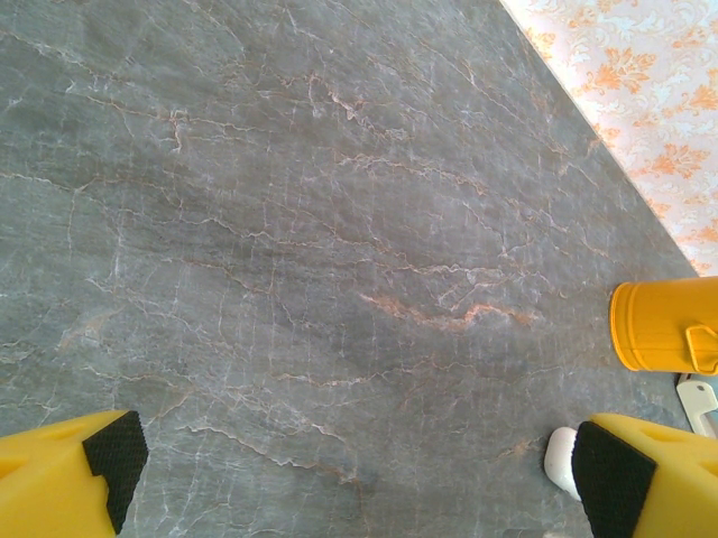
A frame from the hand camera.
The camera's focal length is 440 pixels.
Q1. Which of the white case at [559, 457] and the table at [337, 224] is the camera farther from?
A1. white case

Q2. Measured from the camera, is the spot at [383, 61] farther than the spot at [294, 144]? Yes or no?
A2. Yes

Q3. quick check: the spot at [42, 65] or the spot at [304, 243] closer to cam?
A3. spot at [42, 65]

